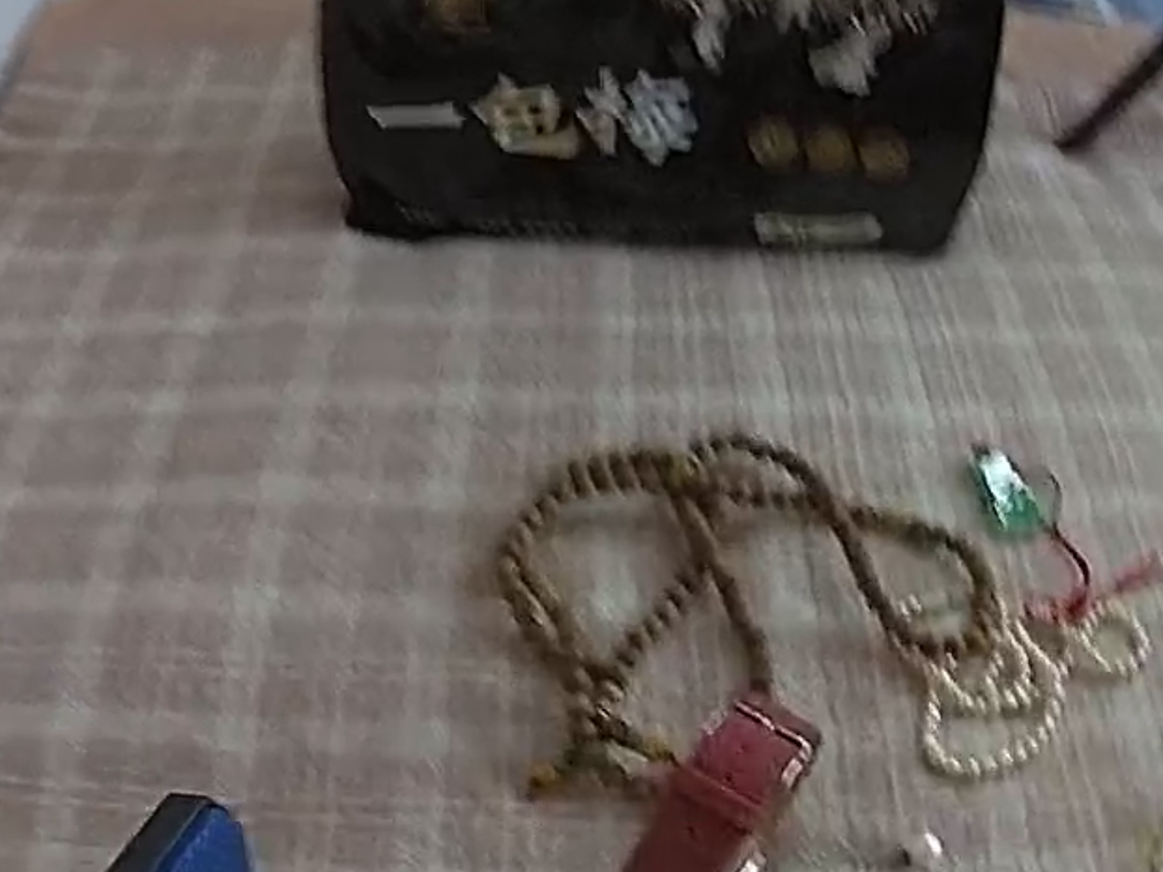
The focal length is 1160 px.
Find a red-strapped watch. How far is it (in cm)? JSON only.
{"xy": [696, 867], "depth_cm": 21.8}
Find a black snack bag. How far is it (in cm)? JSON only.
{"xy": [561, 40], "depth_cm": 36.9}
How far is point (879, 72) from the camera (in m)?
0.380
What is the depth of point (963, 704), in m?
0.298
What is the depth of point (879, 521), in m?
0.338
